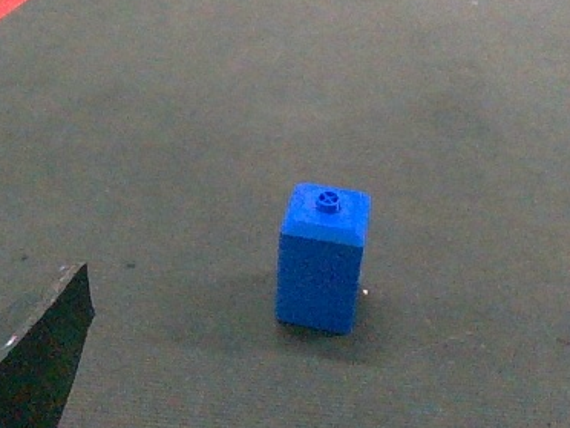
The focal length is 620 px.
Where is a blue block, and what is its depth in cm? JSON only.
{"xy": [324, 226], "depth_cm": 32.8}
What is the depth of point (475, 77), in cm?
68.1
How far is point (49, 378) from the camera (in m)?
0.088
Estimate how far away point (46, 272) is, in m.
0.389
